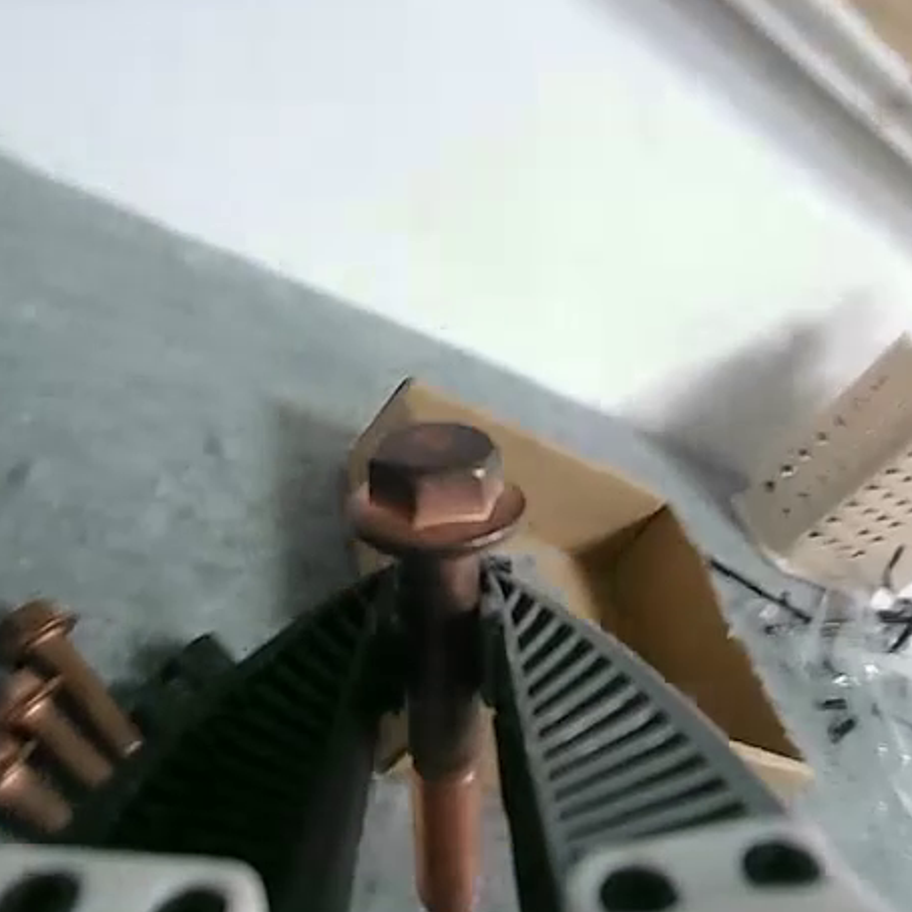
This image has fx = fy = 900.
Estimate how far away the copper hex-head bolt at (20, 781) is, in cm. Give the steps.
True size ~ 1.5 cm
Endpoints: (9, 814), (33, 744)
Size in pixels = sqrt((33 - 9)**2 + (814 - 744)**2) = 74 px
Distance = focal length * true size / size in pixels = 900 * 1.5 / 74 = 18.2 cm
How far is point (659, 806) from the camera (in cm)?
8.4
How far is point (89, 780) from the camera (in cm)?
19.7
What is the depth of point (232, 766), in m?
0.09
